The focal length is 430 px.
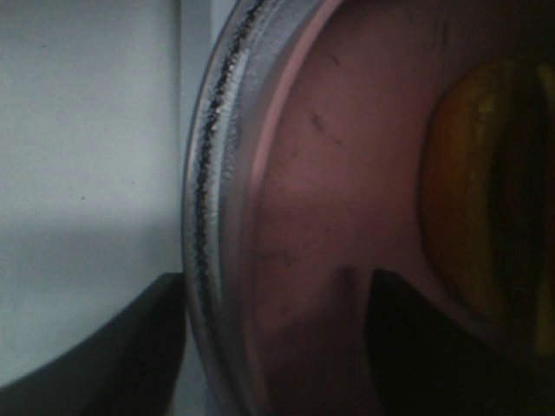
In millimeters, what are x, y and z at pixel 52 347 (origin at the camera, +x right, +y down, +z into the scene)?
(-80, 55, 155)

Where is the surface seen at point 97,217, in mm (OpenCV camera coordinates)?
(-67, 10, 162)

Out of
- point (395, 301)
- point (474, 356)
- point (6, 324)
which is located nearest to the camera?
point (474, 356)

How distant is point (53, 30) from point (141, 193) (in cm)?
6.5

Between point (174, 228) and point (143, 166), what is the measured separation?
28 millimetres

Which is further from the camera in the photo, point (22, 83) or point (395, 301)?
point (22, 83)

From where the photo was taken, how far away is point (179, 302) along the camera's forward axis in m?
0.109

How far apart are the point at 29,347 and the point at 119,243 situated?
45mm

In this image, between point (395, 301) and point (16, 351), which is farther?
point (16, 351)

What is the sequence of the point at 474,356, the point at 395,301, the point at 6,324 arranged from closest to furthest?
1. the point at 474,356
2. the point at 395,301
3. the point at 6,324

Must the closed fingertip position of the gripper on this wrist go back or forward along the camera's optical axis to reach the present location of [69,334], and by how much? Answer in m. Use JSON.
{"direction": "forward", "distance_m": 0.037}

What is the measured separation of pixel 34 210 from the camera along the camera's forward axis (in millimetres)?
151

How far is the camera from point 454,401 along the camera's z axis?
7.1 cm

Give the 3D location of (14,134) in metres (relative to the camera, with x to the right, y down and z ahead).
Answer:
(-0.088, -0.019, 0.147)

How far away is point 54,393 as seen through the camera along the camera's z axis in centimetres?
6.4

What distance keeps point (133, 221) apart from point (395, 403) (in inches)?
4.45

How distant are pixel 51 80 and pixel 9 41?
1.7 cm

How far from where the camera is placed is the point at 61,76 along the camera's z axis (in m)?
0.154

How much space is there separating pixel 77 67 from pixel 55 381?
122 mm

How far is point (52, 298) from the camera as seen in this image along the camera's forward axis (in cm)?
15.4

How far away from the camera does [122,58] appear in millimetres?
165

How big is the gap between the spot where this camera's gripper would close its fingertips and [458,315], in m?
0.081

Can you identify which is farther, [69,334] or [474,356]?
[69,334]

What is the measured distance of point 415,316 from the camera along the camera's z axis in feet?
0.298

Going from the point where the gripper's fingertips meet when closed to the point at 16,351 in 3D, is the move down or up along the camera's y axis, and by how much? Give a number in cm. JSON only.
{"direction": "down", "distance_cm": 2.4}

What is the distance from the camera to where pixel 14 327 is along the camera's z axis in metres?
0.148

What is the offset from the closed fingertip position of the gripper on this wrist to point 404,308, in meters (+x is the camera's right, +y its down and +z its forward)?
(0.028, -0.006, -0.025)
